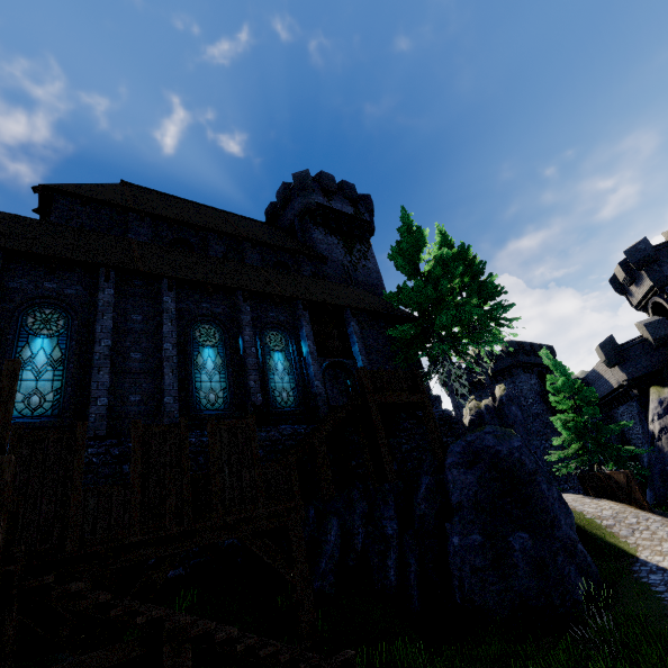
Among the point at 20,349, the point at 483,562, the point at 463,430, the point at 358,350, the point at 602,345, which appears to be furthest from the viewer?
the point at 602,345

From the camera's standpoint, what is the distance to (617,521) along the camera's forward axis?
17980 millimetres

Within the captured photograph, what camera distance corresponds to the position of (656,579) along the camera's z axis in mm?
13079

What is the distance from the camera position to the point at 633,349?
1052 inches

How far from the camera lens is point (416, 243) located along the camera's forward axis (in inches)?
775

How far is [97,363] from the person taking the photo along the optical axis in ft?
36.3

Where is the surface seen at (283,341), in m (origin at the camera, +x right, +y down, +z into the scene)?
(-2.24, 0.31, 16.22)

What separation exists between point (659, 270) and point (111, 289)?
113 ft

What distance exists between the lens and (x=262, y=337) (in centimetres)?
1565

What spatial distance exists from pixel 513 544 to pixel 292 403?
30.2 feet

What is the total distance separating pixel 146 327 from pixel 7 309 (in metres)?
3.77

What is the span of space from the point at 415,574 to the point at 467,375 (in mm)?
37255

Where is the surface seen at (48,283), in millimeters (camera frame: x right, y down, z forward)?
(-9305, -1651, 11748)

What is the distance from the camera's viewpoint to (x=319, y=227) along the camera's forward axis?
88.3ft

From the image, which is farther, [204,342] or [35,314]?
[204,342]

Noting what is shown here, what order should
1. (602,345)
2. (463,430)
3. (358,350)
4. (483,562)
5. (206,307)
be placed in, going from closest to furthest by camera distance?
(483,562), (206,307), (463,430), (358,350), (602,345)

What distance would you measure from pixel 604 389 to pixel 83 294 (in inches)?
1560

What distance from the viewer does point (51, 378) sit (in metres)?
10.7

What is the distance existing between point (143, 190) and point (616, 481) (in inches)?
1313

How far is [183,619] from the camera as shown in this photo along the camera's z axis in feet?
17.2

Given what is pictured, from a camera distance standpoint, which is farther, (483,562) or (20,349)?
(483,562)

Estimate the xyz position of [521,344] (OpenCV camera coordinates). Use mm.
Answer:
(22814, 1241, 43780)

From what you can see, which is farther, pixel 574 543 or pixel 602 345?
pixel 602 345
